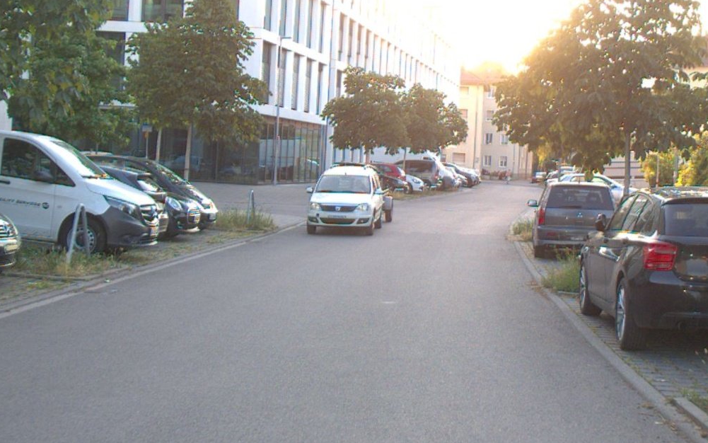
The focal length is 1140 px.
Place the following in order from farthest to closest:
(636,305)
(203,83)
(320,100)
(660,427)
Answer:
(320,100), (203,83), (636,305), (660,427)

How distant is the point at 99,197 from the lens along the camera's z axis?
18101 millimetres

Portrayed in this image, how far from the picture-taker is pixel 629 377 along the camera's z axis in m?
9.03

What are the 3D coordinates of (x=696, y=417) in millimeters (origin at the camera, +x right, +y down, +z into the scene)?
(2213, 1211, 7366)

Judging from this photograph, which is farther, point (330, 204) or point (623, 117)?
point (330, 204)

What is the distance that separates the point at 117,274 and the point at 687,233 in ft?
30.6

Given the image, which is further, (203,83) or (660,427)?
(203,83)

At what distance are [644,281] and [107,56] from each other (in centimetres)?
2990

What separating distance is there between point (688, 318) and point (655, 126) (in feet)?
21.8

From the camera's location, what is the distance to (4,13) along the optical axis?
52.6ft

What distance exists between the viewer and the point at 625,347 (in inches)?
405

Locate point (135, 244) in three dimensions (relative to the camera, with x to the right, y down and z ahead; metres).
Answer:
(-3.31, 0.32, 17.52)

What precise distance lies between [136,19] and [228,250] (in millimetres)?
34315

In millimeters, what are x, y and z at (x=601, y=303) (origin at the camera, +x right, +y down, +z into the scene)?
(2672, 840, 12286)

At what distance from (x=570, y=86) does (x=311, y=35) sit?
5031 centimetres

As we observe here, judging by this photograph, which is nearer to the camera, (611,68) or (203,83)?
(611,68)

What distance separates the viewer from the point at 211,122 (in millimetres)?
28183

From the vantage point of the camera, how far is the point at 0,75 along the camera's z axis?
14.7 meters

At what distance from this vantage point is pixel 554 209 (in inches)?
852

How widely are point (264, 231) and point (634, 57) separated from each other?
1481 centimetres

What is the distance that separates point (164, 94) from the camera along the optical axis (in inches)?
1173

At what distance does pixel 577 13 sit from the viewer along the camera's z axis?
15746mm

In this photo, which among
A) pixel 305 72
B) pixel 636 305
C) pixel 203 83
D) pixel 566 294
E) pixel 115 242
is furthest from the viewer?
pixel 305 72
